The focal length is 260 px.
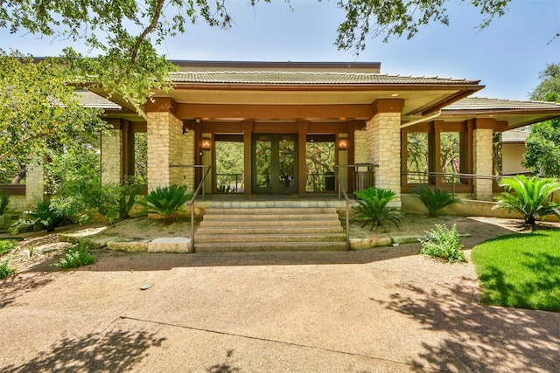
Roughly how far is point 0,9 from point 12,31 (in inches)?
11.8

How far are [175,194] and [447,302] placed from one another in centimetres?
578

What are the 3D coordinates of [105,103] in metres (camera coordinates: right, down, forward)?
(-5.78, -2.75, 8.57)

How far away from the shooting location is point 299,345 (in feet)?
7.51

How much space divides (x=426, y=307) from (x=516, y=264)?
192cm

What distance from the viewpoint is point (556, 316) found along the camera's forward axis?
269 cm

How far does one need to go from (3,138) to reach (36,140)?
15.0 inches

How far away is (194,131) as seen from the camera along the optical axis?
30.5 feet

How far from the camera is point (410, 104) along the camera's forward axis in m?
7.52

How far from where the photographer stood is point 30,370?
2049 millimetres

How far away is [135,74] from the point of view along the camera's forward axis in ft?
14.0

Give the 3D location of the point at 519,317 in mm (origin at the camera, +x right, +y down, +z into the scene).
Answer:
(2488, 1364, 2689)

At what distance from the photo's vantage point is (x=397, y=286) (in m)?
3.53

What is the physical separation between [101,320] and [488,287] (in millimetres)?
4603

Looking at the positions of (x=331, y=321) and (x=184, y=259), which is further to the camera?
(x=184, y=259)

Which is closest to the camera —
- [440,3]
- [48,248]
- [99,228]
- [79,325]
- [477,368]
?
[477,368]

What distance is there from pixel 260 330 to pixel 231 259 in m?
2.23

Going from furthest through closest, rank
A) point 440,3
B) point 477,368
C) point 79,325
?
1. point 440,3
2. point 79,325
3. point 477,368

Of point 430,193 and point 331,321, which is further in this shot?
point 430,193

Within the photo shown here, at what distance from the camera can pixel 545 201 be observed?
5934mm

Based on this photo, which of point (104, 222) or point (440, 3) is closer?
point (440, 3)

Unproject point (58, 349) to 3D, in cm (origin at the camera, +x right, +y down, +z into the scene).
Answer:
(-197, 145, 229)

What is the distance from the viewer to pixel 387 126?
22.9ft
